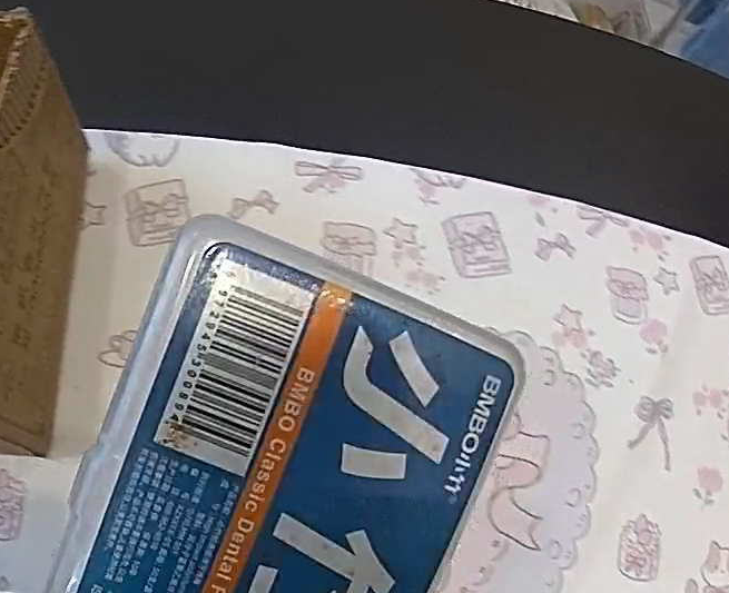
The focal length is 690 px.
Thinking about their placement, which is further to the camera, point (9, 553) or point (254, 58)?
point (254, 58)

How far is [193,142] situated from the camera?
0.410m

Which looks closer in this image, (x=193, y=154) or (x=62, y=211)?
(x=62, y=211)

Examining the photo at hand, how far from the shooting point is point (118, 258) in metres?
0.375

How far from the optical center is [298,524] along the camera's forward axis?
0.298 feet

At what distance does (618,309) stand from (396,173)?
0.162 m

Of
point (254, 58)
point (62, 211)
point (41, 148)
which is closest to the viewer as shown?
point (41, 148)

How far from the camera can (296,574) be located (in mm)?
90

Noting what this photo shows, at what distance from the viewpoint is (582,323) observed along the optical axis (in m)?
0.412

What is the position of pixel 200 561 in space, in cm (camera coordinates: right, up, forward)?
(-2.2, -3.6, 8.8)

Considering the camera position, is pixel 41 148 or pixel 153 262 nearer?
pixel 41 148

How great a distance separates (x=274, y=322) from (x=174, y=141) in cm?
34.4

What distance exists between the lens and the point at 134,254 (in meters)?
0.377

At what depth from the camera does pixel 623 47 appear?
20.26 inches

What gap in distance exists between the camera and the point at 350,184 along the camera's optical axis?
416 millimetres

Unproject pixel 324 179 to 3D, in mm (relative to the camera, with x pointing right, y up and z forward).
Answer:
(-22, 71, 414)

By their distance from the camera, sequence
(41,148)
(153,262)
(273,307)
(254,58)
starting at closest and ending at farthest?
1. (273,307)
2. (41,148)
3. (153,262)
4. (254,58)

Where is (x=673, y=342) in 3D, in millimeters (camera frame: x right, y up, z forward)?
(205, -20, 420)

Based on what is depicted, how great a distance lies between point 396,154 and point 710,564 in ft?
1.059

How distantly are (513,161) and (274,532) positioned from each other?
1.288ft

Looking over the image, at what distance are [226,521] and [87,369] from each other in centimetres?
29.1

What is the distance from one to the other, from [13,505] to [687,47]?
0.826 metres

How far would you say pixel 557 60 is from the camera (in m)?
0.491
